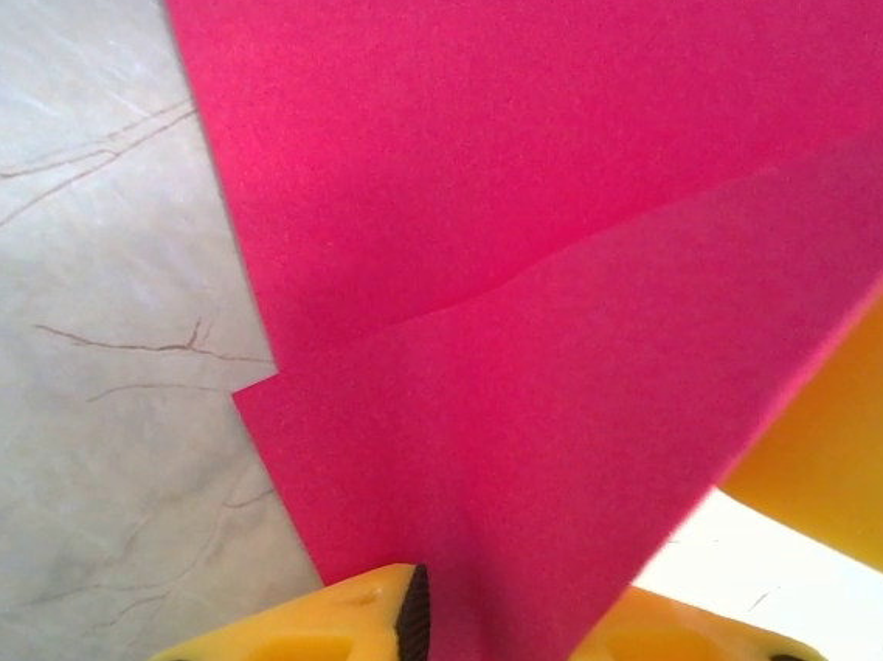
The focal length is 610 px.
Give the straight-line distance between the paper at (508,397) and the tool tip. Measure in centimetres. Answer in JSON. -> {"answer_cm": 3.7}
